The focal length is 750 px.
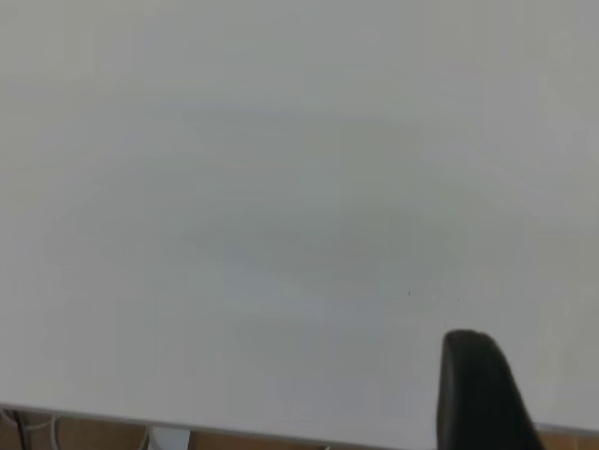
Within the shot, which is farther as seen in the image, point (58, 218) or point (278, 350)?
point (58, 218)

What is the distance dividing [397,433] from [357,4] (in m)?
0.329

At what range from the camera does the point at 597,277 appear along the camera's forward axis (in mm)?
503

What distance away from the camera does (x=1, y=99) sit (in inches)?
21.71

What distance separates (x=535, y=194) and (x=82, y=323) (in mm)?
316

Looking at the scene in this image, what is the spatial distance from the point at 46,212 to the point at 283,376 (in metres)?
0.196

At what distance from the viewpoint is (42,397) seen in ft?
1.523

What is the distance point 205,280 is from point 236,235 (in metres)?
0.037

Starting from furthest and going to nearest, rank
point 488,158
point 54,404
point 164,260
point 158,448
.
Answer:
point 158,448 > point 488,158 > point 164,260 > point 54,404

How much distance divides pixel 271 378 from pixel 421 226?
0.145 metres

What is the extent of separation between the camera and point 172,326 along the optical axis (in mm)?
484

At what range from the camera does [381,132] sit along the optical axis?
0.546m

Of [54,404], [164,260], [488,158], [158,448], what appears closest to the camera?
[54,404]

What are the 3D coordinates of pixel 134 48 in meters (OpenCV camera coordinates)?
(-0.125, -0.133, 0.572)

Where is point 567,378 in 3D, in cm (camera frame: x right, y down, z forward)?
(16.7, 9.6, 47.4)

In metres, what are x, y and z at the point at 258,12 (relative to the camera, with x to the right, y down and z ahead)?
(-0.032, -0.166, 0.589)

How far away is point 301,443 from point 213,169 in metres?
0.195

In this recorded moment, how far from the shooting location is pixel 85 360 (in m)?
0.474

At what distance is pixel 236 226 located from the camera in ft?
1.684

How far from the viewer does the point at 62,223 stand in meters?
0.512

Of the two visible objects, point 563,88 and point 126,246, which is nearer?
point 126,246

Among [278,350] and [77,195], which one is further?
[77,195]

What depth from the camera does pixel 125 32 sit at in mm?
578
